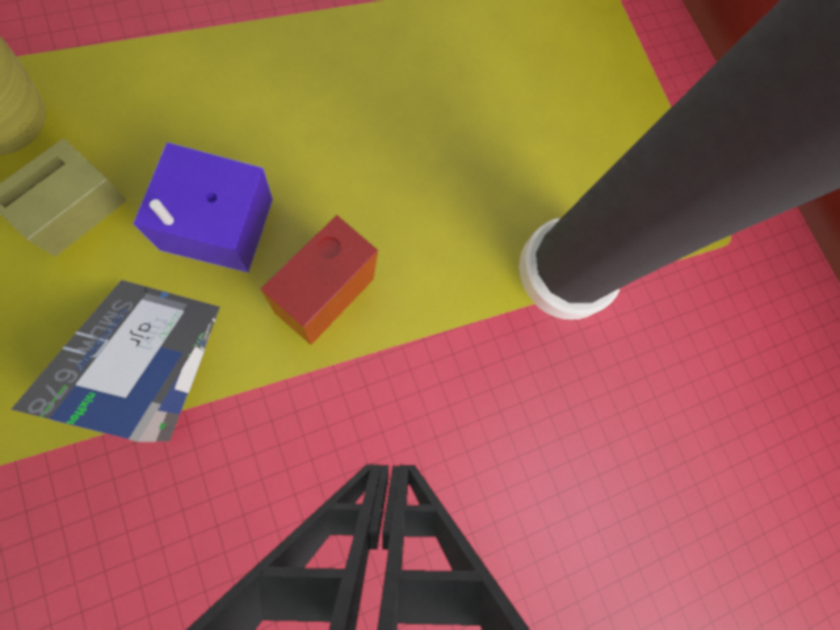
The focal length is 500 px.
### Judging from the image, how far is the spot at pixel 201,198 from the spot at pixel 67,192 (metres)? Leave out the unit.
0.102

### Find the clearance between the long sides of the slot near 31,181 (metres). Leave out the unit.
0.009

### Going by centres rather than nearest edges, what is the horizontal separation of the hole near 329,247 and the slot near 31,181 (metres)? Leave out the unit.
0.228

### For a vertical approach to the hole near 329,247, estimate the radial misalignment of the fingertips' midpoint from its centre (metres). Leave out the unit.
0.144

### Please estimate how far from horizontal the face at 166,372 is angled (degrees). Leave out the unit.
29

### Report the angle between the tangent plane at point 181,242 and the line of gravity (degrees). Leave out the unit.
1

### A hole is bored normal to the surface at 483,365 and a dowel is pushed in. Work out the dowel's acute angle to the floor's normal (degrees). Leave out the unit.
0

